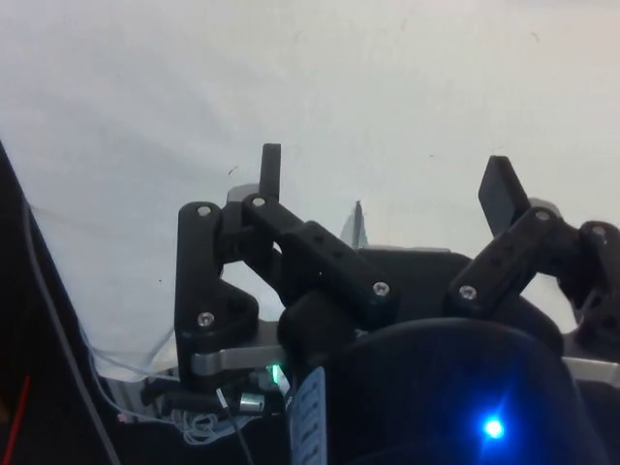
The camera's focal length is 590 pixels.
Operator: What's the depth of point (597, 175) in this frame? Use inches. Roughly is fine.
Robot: 28in
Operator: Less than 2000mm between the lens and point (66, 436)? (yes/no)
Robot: yes
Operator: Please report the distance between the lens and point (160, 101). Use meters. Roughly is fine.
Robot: 0.59m
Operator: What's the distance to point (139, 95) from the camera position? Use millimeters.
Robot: 585mm
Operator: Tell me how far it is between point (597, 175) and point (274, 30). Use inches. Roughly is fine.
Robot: 17in
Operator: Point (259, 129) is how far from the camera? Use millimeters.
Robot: 623mm
